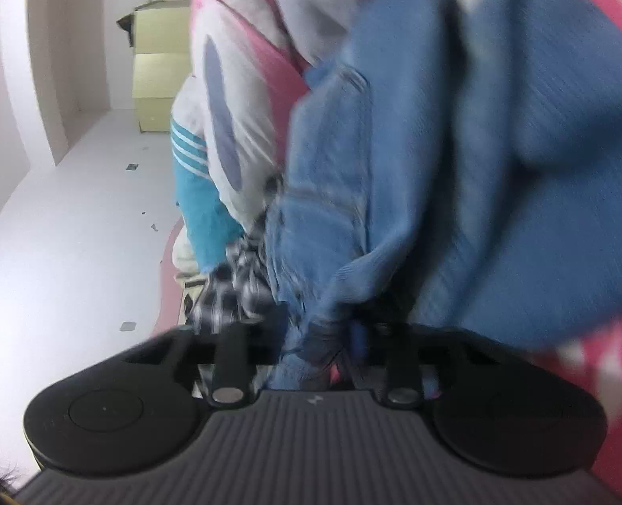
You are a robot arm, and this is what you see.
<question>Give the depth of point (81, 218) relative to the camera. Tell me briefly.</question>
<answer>Looks like 1.48 m.</answer>
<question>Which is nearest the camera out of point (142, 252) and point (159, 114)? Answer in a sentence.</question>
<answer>Point (142, 252) sits closer.</answer>
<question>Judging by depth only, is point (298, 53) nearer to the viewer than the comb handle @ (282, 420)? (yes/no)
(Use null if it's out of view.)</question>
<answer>null</answer>
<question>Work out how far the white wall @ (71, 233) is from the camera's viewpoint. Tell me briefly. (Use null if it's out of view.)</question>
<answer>Roughly 1.40 m from the viewpoint.</answer>
